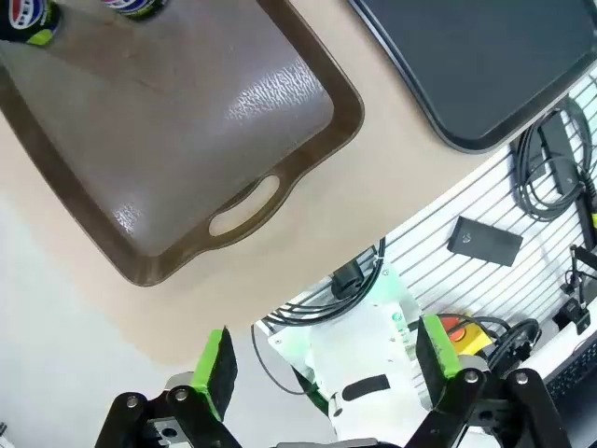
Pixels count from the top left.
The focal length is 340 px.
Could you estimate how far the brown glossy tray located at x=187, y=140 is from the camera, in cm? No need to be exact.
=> 30 cm
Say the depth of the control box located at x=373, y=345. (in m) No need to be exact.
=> 0.45 m
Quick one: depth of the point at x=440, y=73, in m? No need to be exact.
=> 0.29 m
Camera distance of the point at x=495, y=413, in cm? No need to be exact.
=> 9 cm
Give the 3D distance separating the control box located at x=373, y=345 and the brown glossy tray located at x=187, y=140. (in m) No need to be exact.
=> 0.36 m
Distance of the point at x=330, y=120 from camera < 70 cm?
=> yes
